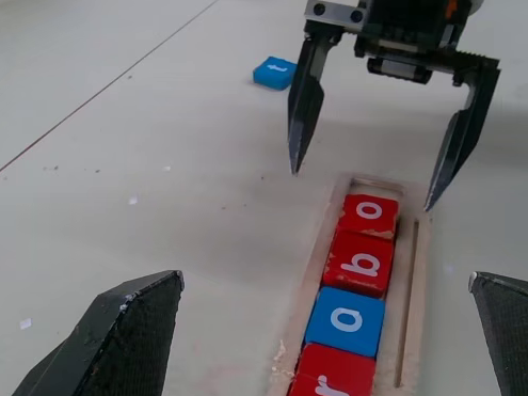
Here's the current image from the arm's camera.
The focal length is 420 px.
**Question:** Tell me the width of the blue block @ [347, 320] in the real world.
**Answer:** About 31 mm.

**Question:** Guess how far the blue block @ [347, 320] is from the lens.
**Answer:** About 183 mm.

